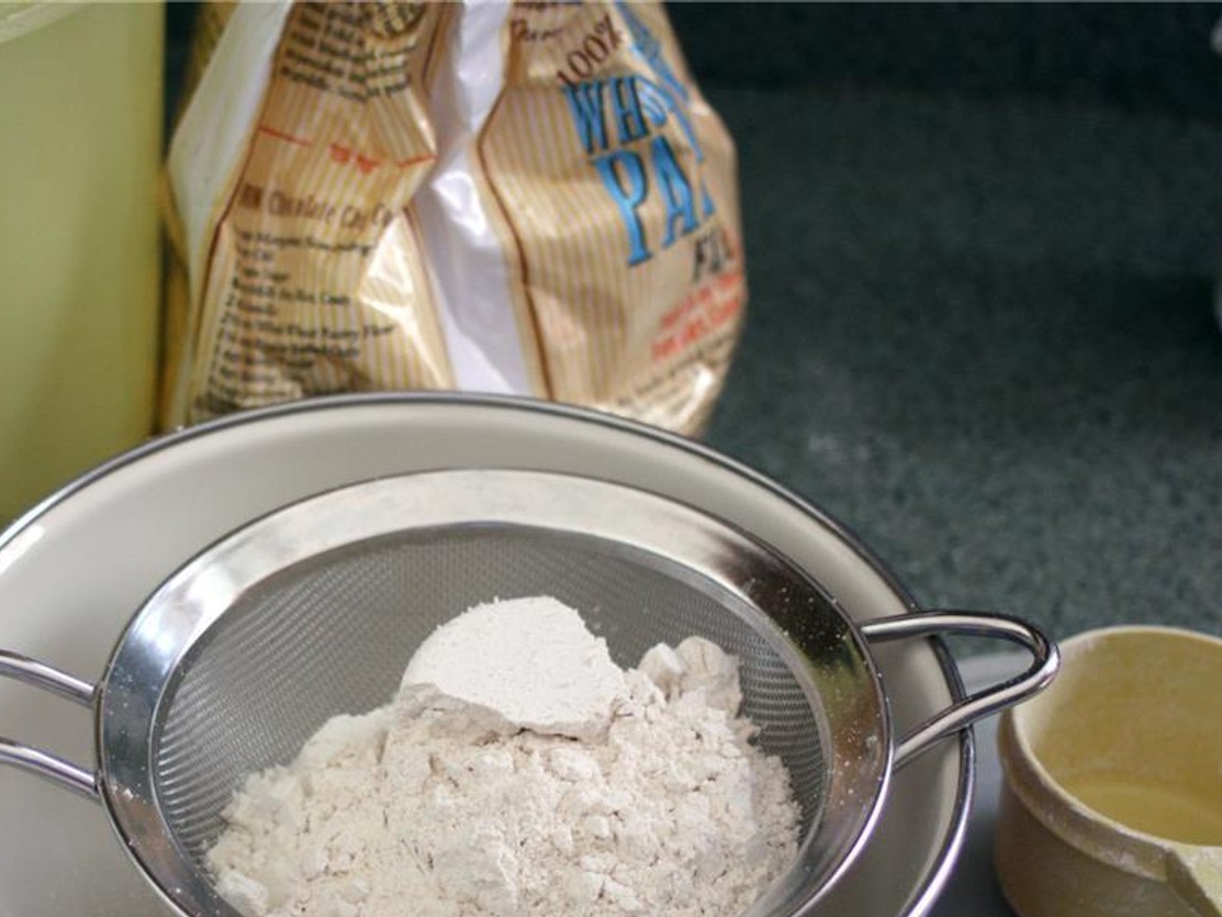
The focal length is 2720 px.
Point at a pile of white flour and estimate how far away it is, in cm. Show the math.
Position in the image: (516, 811)
Edges: (214, 867), (781, 764)
Size in the image = √((781 - 214)² + (867 - 764)²) = 576 px
Actual size ≈ 14.0 cm
Depth = focal length · actual size / size in the image = 2720 · 14.0 / 576 = 66.1 cm
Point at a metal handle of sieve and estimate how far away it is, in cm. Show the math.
Position in the image: (982, 699)
Edges: (870, 640), (1058, 648)
Size in the image = √((1058 - 870)² + (648 - 640)²) = 188 px
Actual size ≈ 4.5 cm
Depth = focal length · actual size / size in the image = 2720 · 4.5 / 188 = 65.1 cm
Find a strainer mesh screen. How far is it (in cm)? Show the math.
Position in the image: (370, 646)
Edges: (157, 725), (774, 627)
Size in the image = √((774 - 157)² + (725 - 627)²) = 625 px
Actual size ≈ 16.7 cm
Depth = focal length · actual size / size in the image = 2720 · 16.7 / 625 = 72.7 cm
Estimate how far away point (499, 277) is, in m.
0.786
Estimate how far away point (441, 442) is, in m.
0.753
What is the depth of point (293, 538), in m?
0.719
